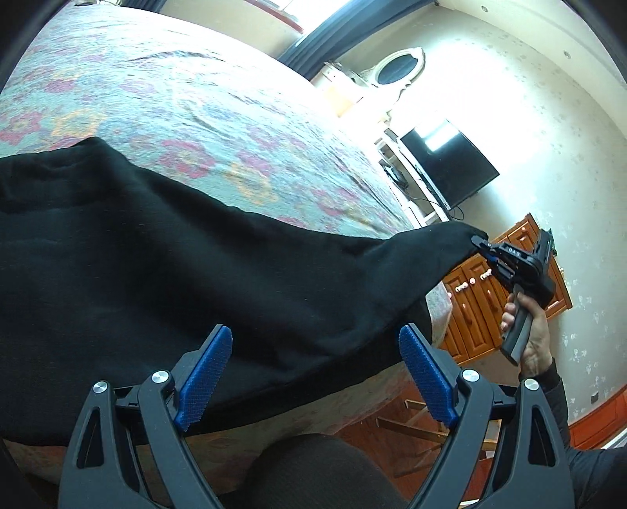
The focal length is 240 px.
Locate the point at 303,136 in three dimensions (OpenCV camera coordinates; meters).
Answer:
(-0.029, -0.310, 0.540)

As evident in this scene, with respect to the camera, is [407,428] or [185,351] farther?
[407,428]

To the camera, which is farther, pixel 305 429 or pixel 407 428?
pixel 407 428

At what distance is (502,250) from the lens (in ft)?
0.902

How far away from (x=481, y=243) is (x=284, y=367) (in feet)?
1.152

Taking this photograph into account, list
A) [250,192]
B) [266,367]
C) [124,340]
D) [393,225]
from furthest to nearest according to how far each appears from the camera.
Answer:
1. [393,225]
2. [250,192]
3. [266,367]
4. [124,340]

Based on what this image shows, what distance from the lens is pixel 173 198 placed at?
182 mm

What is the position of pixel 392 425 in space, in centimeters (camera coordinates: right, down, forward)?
(31.4, 66.2, 76.4)

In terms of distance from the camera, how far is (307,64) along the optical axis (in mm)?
2275

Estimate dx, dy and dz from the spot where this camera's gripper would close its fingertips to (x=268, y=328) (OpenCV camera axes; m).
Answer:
(-0.038, 0.020, 0.058)

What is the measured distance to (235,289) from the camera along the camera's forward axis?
0.611 ft

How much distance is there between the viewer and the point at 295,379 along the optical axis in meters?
0.182

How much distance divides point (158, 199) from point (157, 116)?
0.186 m

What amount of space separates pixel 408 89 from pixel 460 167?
1.296m

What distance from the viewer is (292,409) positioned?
7.19 inches

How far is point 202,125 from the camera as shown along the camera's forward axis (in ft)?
0.964

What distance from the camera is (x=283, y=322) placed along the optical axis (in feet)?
0.657

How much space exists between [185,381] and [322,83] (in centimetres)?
314.3

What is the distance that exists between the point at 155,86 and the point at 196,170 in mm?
238

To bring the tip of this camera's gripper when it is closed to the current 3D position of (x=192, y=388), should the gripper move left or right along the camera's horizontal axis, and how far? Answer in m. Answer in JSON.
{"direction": "left", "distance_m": 0.044}

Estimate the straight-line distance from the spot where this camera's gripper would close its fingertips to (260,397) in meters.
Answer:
0.083

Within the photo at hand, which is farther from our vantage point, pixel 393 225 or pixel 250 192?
pixel 393 225

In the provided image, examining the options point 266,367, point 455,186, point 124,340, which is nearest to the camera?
point 124,340

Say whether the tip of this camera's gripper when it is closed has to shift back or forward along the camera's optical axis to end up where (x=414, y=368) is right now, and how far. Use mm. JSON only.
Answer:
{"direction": "back", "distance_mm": 35}

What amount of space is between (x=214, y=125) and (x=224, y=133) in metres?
0.026

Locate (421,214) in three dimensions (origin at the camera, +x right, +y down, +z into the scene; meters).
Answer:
(0.788, -0.347, 1.631)

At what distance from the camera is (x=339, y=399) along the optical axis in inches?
9.65
